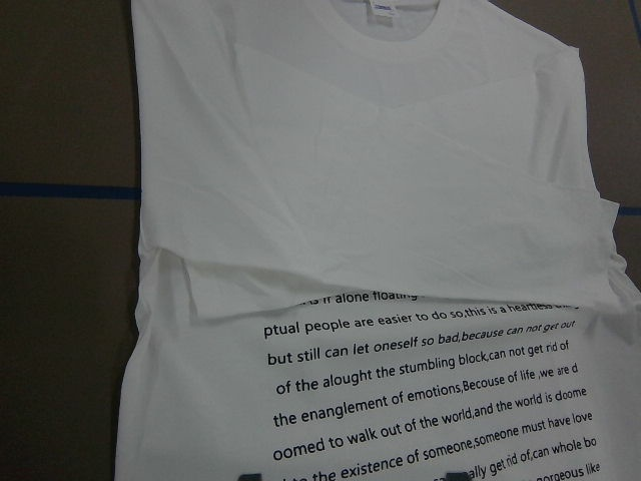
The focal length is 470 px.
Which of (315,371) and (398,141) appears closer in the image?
(315,371)

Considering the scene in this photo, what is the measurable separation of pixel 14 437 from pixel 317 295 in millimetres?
228

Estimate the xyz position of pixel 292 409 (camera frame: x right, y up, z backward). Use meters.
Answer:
(-0.021, -0.127, -0.356)

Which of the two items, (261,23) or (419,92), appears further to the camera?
(419,92)

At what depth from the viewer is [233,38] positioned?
1.380 feet

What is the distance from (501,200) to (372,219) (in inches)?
5.91

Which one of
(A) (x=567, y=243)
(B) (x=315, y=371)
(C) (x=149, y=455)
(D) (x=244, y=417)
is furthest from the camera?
(A) (x=567, y=243)

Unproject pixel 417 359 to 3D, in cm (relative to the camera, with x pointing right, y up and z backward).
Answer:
(8.3, -10.0, -40.1)

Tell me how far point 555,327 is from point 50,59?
0.507 meters

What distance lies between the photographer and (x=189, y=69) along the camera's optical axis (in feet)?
1.306

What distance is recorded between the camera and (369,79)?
0.462 meters

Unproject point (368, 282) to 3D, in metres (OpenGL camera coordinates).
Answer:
(0.041, -0.034, -0.405)

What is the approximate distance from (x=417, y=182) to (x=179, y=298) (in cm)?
24.3

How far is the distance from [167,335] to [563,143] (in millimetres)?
465

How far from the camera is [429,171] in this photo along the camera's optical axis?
45.6 cm

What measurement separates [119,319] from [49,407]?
69mm

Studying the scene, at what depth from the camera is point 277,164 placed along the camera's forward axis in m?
0.400

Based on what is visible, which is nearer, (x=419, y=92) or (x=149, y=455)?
(x=149, y=455)

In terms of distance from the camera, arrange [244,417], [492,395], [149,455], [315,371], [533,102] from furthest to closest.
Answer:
1. [533,102]
2. [492,395]
3. [315,371]
4. [244,417]
5. [149,455]

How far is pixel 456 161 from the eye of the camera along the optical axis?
0.470 m

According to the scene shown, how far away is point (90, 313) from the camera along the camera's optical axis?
1.068ft

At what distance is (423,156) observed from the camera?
1.501 ft

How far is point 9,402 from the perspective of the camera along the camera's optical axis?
297mm
